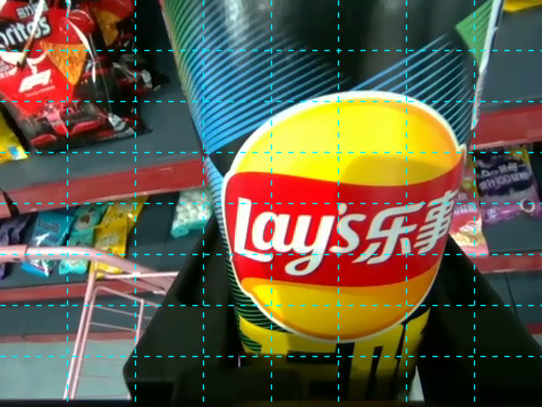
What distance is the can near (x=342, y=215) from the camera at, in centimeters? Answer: The depth is 5.2 cm.
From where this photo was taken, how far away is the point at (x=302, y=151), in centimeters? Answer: The depth is 4.8 cm.
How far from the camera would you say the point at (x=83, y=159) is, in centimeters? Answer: Around 55.6 cm.
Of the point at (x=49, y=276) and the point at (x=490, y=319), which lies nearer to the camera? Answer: The point at (x=490, y=319), it seems.
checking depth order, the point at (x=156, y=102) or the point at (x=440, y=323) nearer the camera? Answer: The point at (x=440, y=323) is nearer the lens.
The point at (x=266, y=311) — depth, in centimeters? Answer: About 6.5 cm.
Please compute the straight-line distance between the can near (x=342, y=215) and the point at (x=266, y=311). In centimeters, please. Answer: Somewhere around 2.4 cm.
